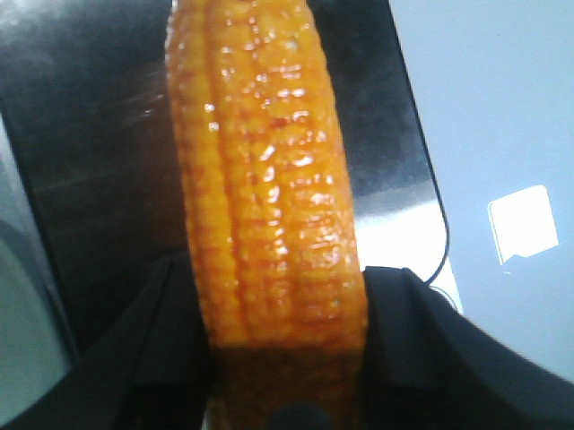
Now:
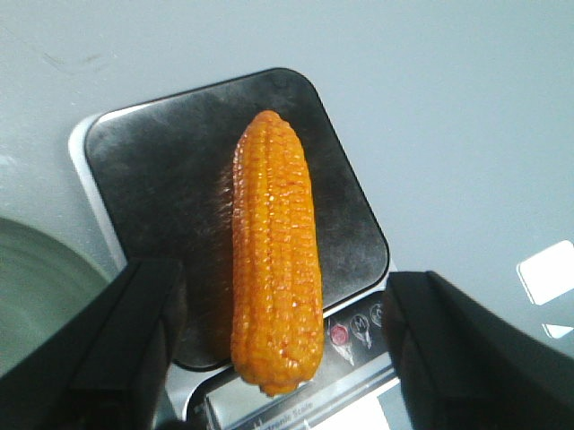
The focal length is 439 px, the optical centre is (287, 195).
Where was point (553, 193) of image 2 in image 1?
out of view
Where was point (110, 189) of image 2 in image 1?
[15, 98]
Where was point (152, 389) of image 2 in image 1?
on the gripper
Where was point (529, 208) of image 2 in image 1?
out of view
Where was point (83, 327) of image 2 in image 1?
on the gripper
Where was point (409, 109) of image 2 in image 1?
[486, 27]
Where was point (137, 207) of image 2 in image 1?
[64, 135]
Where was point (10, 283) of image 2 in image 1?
out of view
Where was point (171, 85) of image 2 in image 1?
out of view
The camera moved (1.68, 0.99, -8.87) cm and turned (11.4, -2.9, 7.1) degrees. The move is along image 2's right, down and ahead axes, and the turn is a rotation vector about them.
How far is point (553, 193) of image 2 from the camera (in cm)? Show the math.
In image 1: out of view, so can't triangulate
Depth ≈ 35.3 cm
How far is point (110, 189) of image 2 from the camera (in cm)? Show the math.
In image 1: (15, 98)
Lens distortion: small
With the camera's turn undone = (15, 98) rotated by (-11.4, 2.9, -7.1) degrees = (45, 219)
Parallax in x = 45 − 110 = -65 px
Pixels from centre = 45 − 287 = -242 px
Depth = (focal length × move right − pixels from centre × move ahead) / parallax = (439 × 1.68 − (-242) × (-8.87)) / (-65) = (737.52 − 2146.54) / (-65) = -1409.02 / (-65) = 21.7 cm
